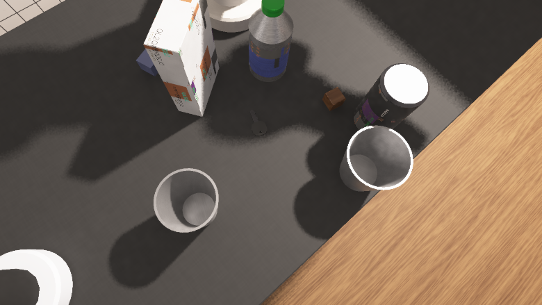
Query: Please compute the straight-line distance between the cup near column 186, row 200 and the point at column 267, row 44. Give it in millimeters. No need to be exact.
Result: 255
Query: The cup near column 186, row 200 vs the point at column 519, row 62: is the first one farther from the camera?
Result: no
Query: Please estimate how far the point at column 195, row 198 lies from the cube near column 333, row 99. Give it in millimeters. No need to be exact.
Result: 266
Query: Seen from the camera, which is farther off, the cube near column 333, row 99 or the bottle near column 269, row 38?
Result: cube
